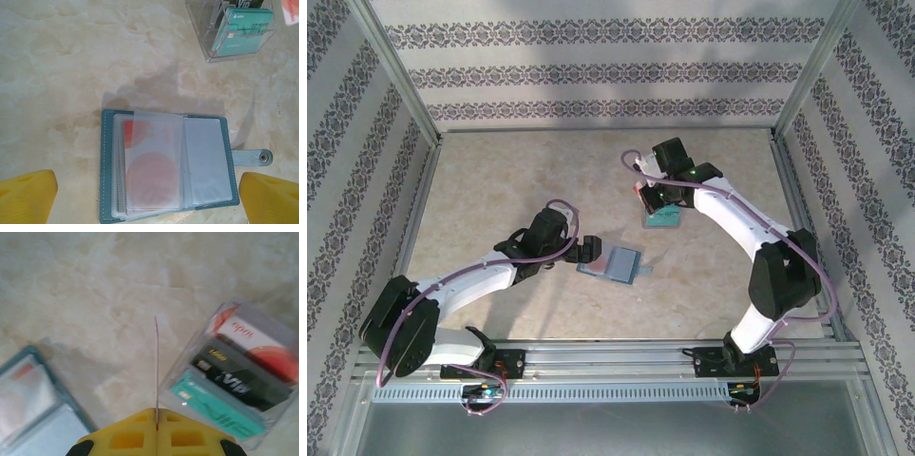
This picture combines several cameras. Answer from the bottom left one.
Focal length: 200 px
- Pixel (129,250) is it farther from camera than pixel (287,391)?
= yes
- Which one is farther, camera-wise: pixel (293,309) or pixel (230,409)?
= pixel (293,309)
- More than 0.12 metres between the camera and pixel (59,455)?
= yes
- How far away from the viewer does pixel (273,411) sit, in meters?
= 0.226
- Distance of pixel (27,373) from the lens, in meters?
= 0.235
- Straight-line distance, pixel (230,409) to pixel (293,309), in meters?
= 0.156
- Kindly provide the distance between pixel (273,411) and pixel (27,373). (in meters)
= 0.291
